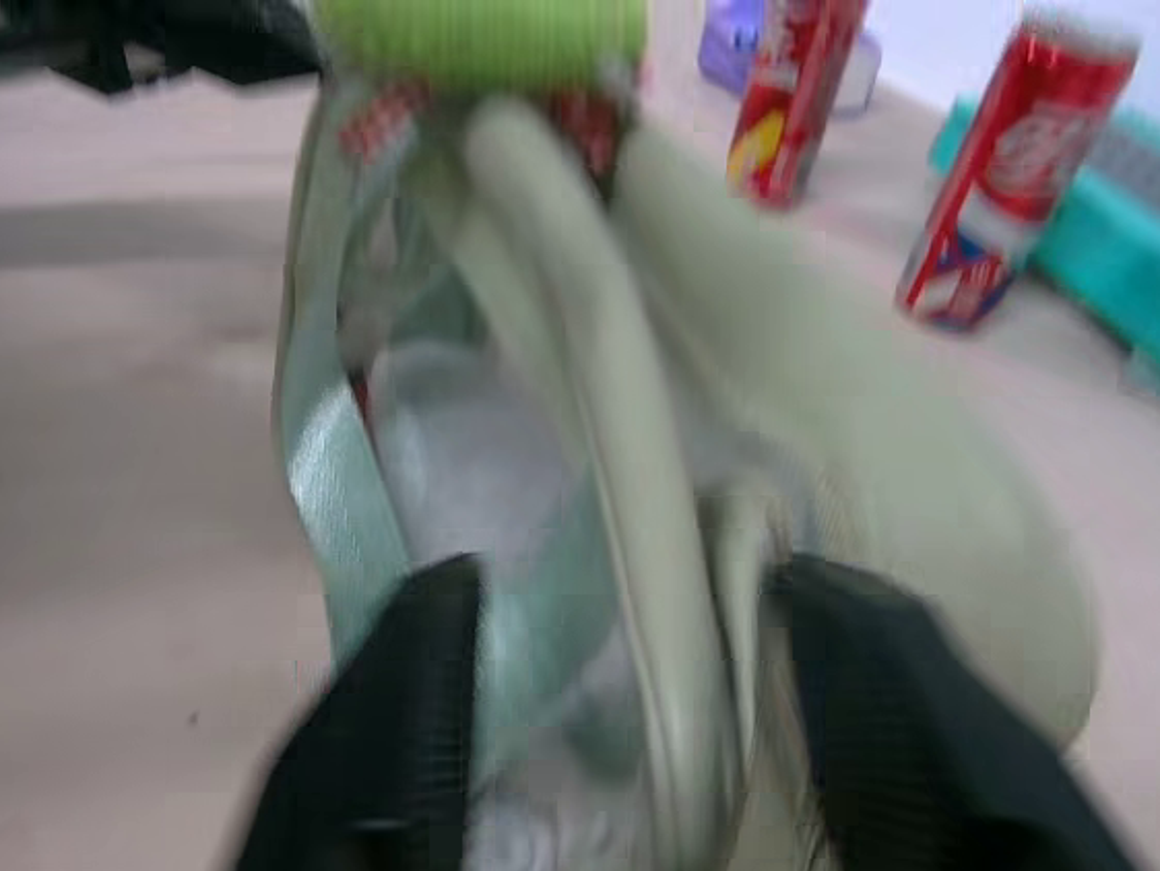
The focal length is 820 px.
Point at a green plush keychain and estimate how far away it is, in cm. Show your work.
Pixel: (517, 46)
Edges: (333, 45), (642, 45)
Size in pixels = 642 − 333 = 309 px
True size ≈ 5.3 cm
Distance from the camera = focal length × true size / size in pixels = 820 × 5.3 / 309 = 14.1 cm
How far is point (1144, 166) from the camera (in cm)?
49.6
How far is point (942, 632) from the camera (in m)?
0.075
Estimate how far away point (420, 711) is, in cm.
6.8
